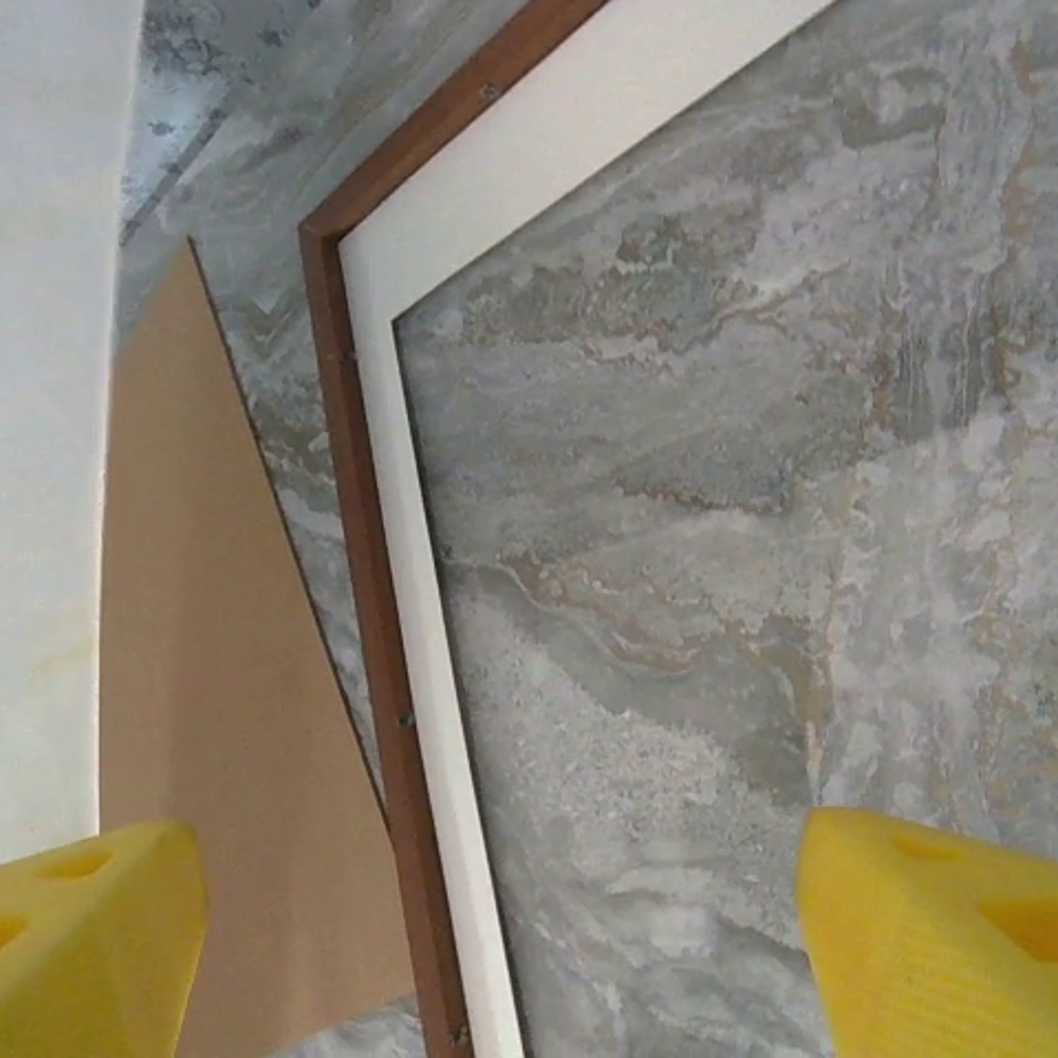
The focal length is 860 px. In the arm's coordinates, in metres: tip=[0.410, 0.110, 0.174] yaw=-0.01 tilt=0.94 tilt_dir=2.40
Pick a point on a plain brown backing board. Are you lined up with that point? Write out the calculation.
Plain brown backing board: pixel (225, 721)
Where the gripper would land, going straight down: (966, 732)
Gap right in the picture ≈ -0.346 m
Gap up in the picture ≈ -0.015 m
Picture right, in the arm's axes = (cos(yaw), sin(yaw)) = (cos(-0.01), sin(-0.01)) = (1.000, -0.010)
Picture up, in the arm's axes = (-sin(yaw), cos(yaw)) = (0.010, 1.000)
Move = gap right × picture right + gap up × picture up = -0.346 × (1.000, -0.010) + (-0.015) × (0.010, 1.000) = (-0.346, -0.012) m
New position = tip + move = (0.410, 0.110) + (-0.346, -0.012) = (0.064, 0.098) m
Length of the move = √((-0.346)² + (-0.012)²) = 0.346 m
Lined up (within 0.02 m)? 0.346 ≥ 0.02, so no
